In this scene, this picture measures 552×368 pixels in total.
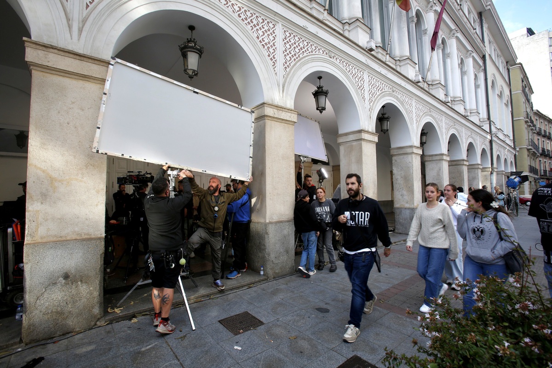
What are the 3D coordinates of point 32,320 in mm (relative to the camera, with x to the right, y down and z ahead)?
(-2623, 1476, 2824)

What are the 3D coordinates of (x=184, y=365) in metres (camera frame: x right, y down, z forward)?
(-0.87, 1.72, 2.49)

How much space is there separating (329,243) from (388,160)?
14605 mm

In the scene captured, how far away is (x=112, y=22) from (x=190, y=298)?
4.01 meters

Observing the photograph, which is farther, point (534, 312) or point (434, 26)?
point (434, 26)

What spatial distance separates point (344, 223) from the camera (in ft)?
10.4

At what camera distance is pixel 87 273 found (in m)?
3.14

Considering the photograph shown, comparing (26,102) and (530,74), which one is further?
(530,74)

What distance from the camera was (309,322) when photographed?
330 centimetres

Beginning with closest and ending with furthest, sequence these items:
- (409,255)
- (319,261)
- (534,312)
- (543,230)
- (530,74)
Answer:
(534,312)
(543,230)
(319,261)
(409,255)
(530,74)

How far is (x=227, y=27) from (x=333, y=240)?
5.37 meters

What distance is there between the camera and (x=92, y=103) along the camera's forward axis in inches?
129

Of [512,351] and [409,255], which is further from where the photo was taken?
[409,255]

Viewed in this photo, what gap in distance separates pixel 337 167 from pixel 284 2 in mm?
10235

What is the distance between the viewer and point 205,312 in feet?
11.7

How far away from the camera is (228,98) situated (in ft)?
27.7

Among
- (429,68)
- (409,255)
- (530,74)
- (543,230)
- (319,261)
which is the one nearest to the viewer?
(543,230)

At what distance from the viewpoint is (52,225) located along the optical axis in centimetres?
300

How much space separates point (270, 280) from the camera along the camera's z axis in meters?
4.85

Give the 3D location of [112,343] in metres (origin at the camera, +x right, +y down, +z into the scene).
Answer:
(-1.77, 1.72, 2.83)

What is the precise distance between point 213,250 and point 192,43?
3507 mm

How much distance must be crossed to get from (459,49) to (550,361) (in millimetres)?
18794

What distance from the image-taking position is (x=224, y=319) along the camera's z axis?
3357mm
